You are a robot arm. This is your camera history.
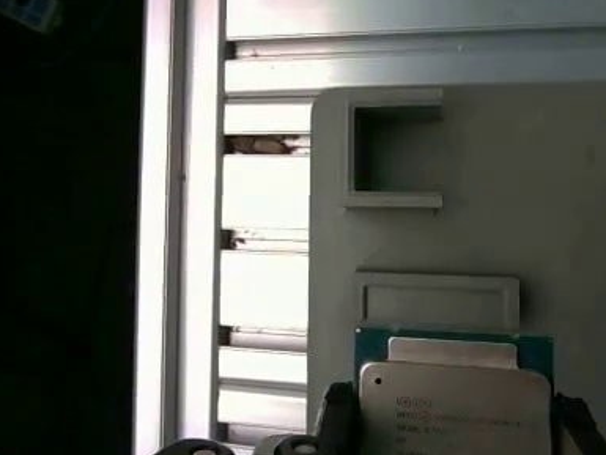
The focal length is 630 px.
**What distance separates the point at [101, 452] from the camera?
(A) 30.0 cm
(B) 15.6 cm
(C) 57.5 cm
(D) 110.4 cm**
D

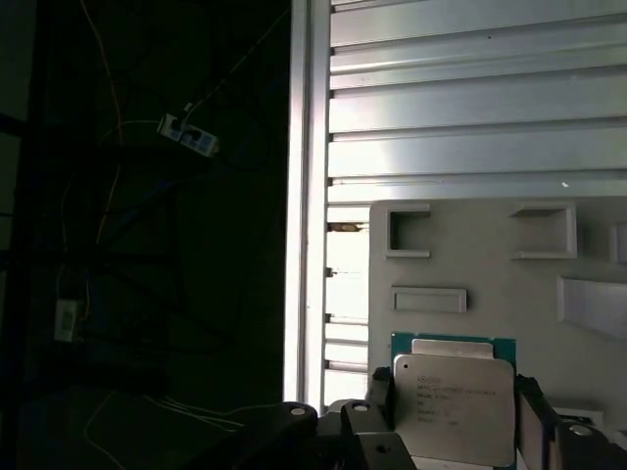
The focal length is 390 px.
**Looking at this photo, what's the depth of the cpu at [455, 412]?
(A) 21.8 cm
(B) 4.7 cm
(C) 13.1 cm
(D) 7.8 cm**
C

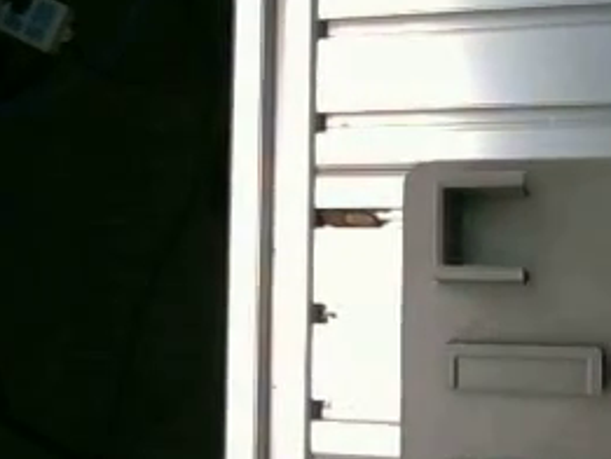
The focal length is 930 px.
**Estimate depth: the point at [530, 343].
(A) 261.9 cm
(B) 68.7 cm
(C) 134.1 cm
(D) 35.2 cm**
D

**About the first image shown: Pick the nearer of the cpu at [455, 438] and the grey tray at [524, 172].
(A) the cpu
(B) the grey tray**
A

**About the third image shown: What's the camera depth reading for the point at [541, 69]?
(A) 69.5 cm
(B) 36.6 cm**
B

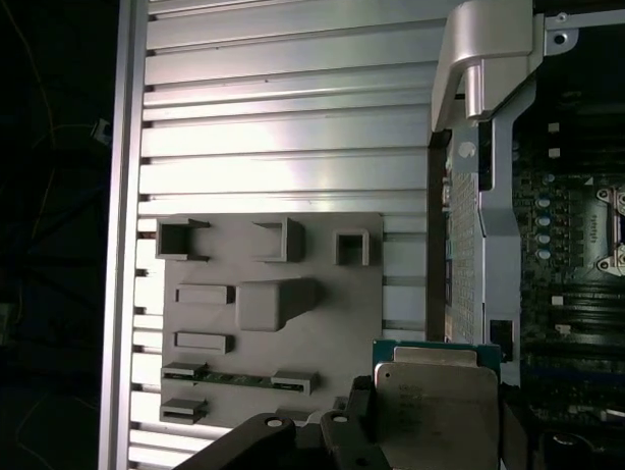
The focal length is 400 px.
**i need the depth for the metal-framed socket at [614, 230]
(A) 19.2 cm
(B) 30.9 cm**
B

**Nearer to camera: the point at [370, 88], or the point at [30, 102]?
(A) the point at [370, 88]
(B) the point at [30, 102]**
A

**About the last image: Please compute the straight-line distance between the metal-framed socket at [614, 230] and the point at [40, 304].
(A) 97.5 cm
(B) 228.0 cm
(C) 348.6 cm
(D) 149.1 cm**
D

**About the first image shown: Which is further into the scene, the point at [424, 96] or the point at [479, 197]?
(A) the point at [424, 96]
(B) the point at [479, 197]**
B

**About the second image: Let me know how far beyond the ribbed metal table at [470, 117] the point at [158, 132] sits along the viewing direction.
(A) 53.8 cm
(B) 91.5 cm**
B

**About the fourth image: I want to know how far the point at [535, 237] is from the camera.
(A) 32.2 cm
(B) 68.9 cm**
A

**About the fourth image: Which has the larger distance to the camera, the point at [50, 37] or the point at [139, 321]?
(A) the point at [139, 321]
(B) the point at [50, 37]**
B

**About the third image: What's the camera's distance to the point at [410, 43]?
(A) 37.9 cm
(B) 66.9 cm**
A

